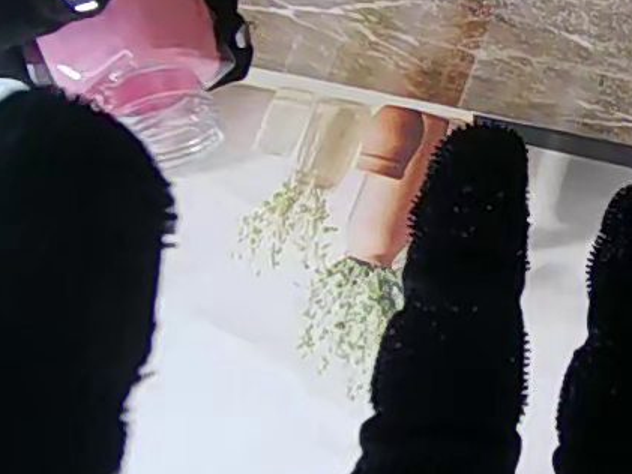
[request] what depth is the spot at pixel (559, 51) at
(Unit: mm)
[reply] approx. 409 mm
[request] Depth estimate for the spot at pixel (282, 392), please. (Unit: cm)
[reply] approx. 85.4 cm
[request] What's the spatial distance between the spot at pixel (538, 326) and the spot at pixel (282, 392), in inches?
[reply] approx. 11.1 in
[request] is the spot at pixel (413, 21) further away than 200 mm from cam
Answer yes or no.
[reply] yes
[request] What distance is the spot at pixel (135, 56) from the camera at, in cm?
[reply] approx. 39.0 cm
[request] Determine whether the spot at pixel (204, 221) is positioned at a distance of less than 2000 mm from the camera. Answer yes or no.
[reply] yes
